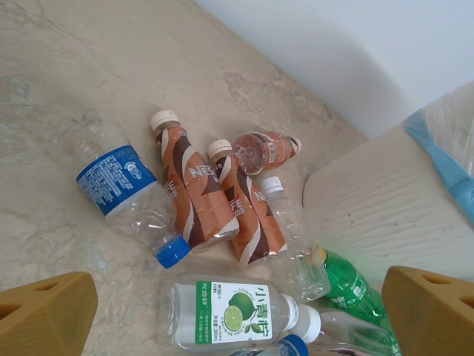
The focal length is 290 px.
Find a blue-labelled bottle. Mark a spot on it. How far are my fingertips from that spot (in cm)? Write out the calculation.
Where the fingertips would meet: pixel (236, 281), depth ≈ 9.4 cm
Blue-labelled bottle: pixel (94, 148), depth ≈ 24.5 cm
Ahead = object depth − fingertip depth = 24.5 − 9.4 = 15.1 cm
Right of the fingertips ≈ -12.0 cm
Down from the fingertips ≈ -5.8 cm
Straight-line distance = √(ahead² + right² + down²) = √(15.1² + (-12.0)² + (-5.8)²) = 20.1 cm
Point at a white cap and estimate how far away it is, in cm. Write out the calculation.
Pixel: (161, 116)
Edge pixels: (150, 123), (176, 114)
Size in the image = √((176 − 150)² + (123 − 114)²) = 28 px
Actual size ≈ 3.1 cm
Distance from the camera = focal length × actual size ÷ size in the image = 290 × 3.1 ÷ 28 = 32.1 cm
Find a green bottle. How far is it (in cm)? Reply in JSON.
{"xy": [351, 294], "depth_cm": 39.6}
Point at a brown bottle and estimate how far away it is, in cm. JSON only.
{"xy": [206, 220], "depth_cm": 28.0}
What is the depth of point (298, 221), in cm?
37.2
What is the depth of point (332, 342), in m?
0.339
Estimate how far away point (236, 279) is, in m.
0.301
